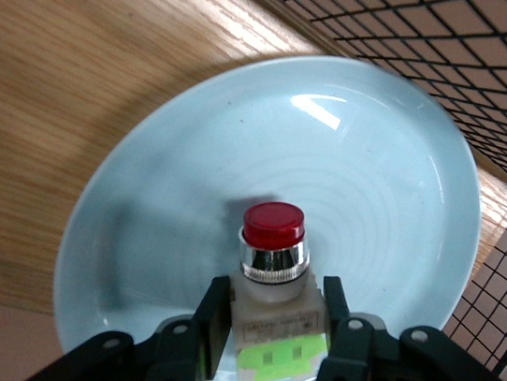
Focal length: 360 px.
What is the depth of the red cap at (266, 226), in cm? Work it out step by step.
Actual size ≈ 2.1 cm
Edges: (244, 226), (303, 226)
Size in the image = 303 - 244 = 59 px
Depth = focal length * actual size / size in the image = 360 * 2.1 / 59 = 12.8 cm
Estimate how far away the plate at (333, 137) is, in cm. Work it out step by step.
Actual size ≈ 16.8 cm
Edges: (75, 209), (478, 189)
Size in the image = sqrt((478 - 75)^2 + (209 - 189)^2) = 403 px
Depth = focal length * actual size / size in the image = 360 * 16.8 / 403 = 15.0 cm
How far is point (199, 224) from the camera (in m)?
0.145
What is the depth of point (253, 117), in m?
0.137
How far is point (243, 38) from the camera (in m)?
0.138
